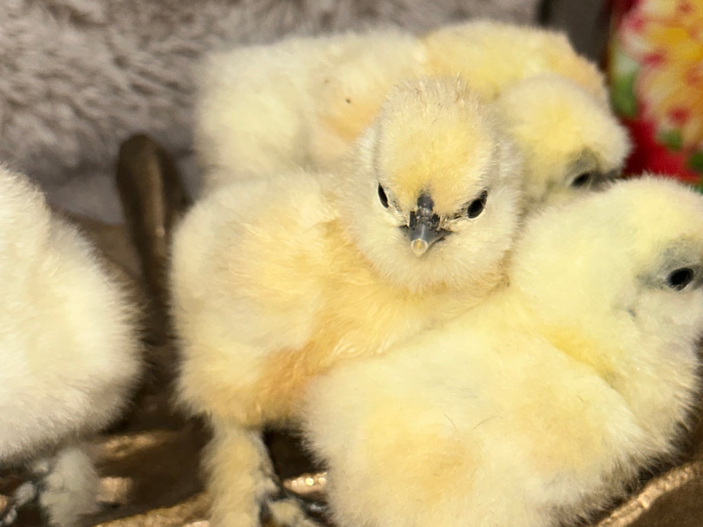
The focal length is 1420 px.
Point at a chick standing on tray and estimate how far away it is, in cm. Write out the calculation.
Pixel: (335, 275)
Edges: (206, 467), (481, 104)
Span in the image = √((481 − 206)² + (467 − 104)²) = 455 px
Real span ≈ 8.5 cm
Distance from the camera = focal length × real span / span in the image = 1420 × 8.5 / 455 = 26.5 cm
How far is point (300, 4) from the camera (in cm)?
35.4
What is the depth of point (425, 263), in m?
0.262
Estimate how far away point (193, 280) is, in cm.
27.7
